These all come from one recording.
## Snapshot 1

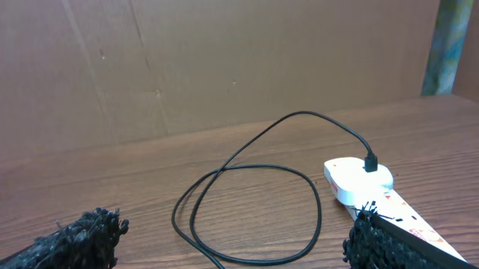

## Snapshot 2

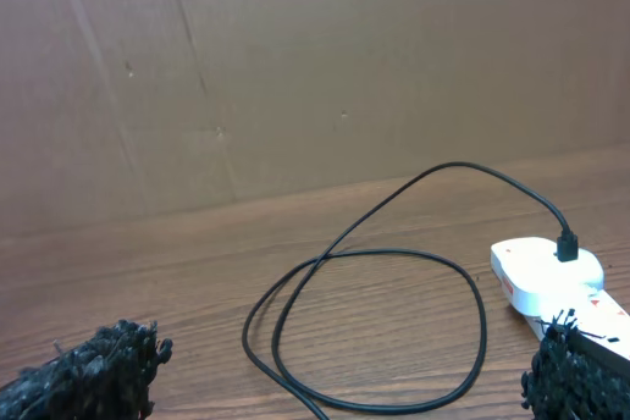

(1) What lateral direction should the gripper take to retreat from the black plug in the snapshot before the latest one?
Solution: left
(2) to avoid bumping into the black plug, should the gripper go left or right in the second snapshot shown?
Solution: left
